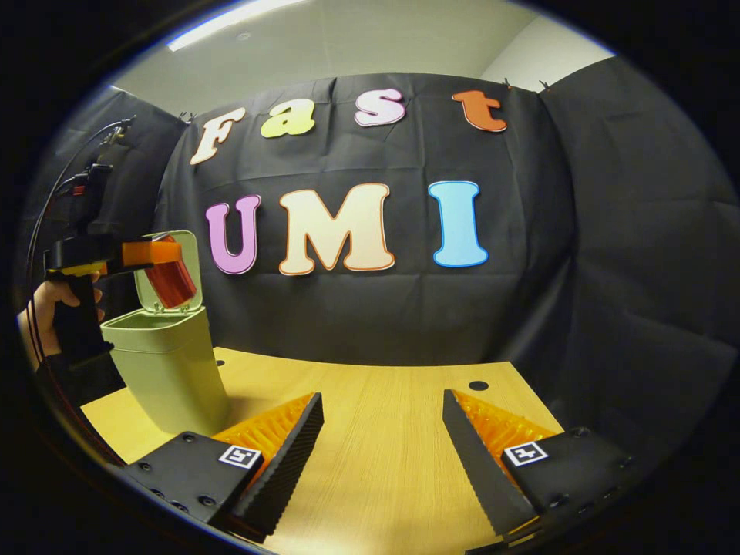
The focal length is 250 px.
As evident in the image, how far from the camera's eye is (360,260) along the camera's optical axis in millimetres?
741

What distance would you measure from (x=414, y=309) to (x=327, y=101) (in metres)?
0.968

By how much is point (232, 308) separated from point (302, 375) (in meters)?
0.402

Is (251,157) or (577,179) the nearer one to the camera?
(577,179)

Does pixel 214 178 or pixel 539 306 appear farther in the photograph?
pixel 214 178

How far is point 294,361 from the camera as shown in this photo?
768mm

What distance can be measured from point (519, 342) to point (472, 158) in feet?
2.348

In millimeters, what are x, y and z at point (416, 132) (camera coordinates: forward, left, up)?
(701, -152, 571)

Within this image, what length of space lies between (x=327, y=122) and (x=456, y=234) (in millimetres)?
665

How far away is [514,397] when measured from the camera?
472 mm

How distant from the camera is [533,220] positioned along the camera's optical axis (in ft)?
2.138

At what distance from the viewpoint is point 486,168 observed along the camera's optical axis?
67.0cm

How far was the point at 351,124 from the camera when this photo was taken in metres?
0.732

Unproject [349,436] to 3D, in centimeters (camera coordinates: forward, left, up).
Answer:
(40.8, 4.8, -37.1)

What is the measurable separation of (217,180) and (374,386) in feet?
3.407

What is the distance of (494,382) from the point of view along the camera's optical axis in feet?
1.863

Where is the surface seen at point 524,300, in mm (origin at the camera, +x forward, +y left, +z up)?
(677, -496, -80)

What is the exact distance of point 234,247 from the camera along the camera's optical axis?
2.637ft

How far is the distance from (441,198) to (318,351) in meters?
0.683

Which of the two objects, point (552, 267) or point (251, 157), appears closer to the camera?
point (552, 267)

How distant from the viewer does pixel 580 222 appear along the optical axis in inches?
24.06
